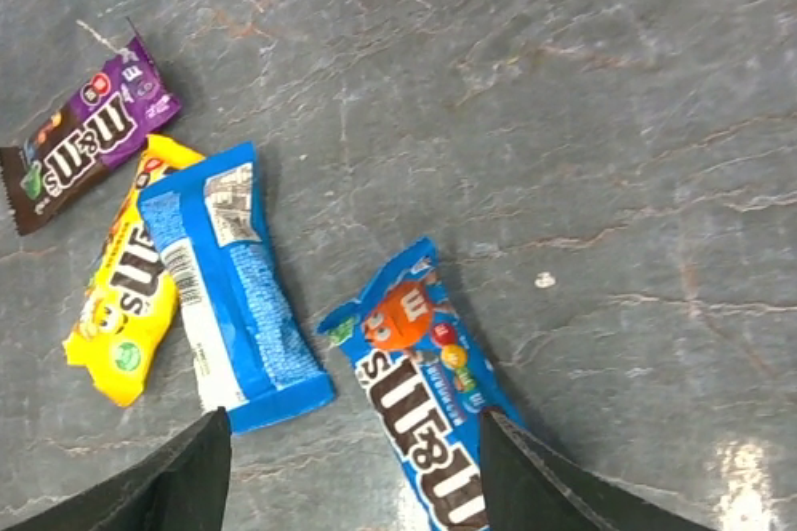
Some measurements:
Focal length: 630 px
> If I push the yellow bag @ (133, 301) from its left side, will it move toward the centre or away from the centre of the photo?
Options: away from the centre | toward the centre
toward the centre
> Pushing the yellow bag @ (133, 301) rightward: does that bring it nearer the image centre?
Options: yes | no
yes
